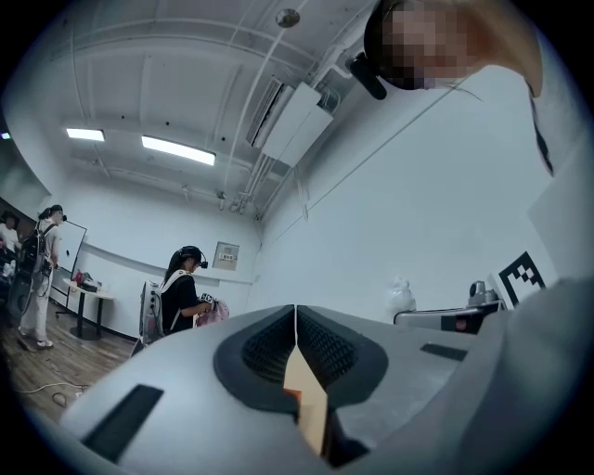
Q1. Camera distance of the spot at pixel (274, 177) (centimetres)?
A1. 252.3cm

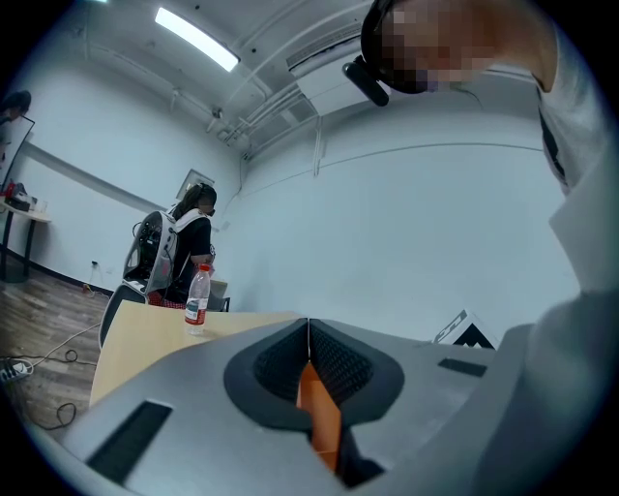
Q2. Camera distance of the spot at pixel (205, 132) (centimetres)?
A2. 185.9cm

